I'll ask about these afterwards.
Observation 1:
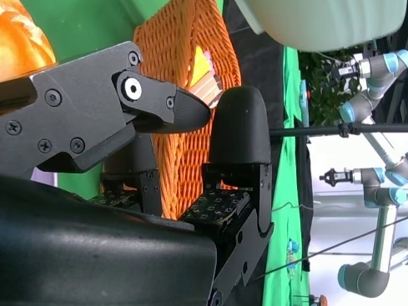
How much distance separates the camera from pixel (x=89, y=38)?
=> About 0.300 m
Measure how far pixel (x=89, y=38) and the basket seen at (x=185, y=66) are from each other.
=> About 0.093 m
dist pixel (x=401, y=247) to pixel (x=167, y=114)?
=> About 1.776 m
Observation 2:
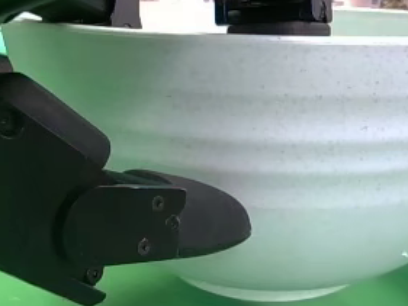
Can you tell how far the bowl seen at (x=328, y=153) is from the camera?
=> About 0.139 m
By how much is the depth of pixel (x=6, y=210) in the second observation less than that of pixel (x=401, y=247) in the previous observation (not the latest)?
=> 1.409 m
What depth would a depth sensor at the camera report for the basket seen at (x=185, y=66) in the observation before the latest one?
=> About 0.284 m
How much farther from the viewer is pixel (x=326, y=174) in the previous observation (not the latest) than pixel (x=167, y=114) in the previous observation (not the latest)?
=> About 1.404 m
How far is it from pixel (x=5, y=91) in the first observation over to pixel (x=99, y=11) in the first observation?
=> About 0.274 m
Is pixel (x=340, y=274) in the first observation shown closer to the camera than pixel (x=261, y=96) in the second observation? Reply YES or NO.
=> NO
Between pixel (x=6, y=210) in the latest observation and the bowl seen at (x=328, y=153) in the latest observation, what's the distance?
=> About 0.075 m
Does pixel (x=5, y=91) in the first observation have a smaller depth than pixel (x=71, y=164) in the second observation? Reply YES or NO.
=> YES
